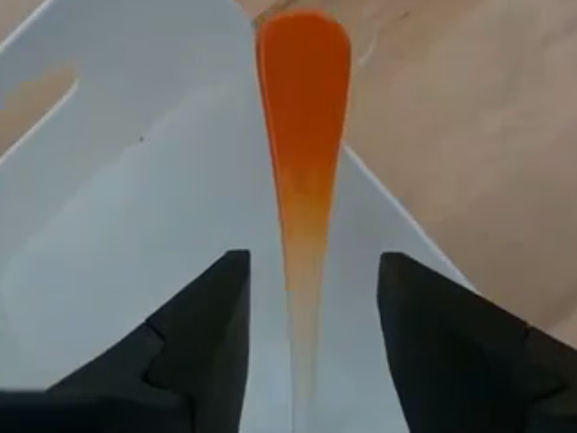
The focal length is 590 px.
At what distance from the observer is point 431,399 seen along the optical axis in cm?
8.3

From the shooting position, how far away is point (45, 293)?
0.21 m

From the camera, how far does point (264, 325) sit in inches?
7.74

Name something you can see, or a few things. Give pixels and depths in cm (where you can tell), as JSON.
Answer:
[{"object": "orange-handled fork", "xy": [298, 121]}, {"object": "white tray", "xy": [13, 266], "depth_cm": 20.8}]

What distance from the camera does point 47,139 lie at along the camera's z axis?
0.20 meters

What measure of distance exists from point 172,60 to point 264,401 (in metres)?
0.12

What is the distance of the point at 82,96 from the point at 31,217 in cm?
4.8

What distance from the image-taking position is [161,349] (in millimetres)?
67

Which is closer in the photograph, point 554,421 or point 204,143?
point 554,421

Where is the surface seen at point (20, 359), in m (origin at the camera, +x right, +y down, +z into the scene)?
(-0.096, 0.051, 0.207)

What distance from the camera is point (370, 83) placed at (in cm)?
19.3

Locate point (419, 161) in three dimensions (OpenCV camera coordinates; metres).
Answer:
(0.042, -0.018, 0.192)

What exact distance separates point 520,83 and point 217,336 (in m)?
0.15

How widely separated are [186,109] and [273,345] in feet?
0.28

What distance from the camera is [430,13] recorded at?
0.627 ft

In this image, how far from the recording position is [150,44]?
0.19 meters

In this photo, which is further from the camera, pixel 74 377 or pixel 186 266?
pixel 186 266

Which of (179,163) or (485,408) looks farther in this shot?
(179,163)
